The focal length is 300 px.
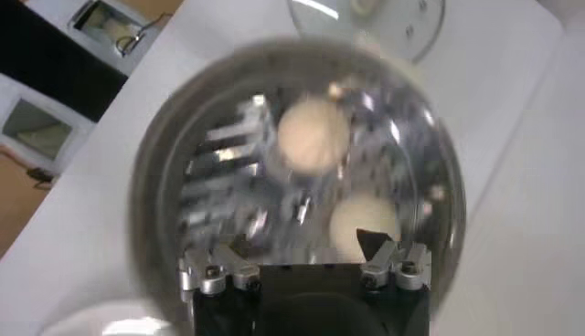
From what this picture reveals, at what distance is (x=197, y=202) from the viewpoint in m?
0.31

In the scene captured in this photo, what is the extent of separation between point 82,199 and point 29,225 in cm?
7.6

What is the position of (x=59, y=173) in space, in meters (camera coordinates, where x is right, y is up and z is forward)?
(-0.730, -0.001, 0.926)

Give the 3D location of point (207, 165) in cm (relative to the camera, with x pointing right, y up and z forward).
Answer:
(-9.3, 0.8, 31.8)

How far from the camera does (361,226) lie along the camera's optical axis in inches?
12.33

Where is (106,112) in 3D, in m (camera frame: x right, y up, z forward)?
(-0.279, 0.090, 0.443)

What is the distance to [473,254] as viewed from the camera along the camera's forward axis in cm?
51.6

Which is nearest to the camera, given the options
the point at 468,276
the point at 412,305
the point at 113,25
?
the point at 412,305

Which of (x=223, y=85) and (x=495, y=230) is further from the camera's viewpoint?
(x=495, y=230)

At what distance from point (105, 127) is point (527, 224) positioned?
2.371ft

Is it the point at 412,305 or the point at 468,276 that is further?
the point at 468,276

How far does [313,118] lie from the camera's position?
0.32m

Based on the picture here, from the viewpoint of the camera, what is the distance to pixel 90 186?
17.10 inches

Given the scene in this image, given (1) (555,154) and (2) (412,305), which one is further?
(1) (555,154)

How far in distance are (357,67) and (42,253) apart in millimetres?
487

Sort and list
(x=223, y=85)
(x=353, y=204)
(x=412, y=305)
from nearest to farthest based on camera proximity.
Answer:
(x=412, y=305), (x=223, y=85), (x=353, y=204)

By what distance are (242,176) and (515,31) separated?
58.8 centimetres

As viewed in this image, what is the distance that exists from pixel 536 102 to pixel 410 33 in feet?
0.89

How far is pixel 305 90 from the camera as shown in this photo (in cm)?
33.0

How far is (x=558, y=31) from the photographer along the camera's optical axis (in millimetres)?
571

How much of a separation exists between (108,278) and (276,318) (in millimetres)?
418

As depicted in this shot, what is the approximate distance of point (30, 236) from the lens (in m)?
0.42

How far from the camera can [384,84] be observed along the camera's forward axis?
300mm
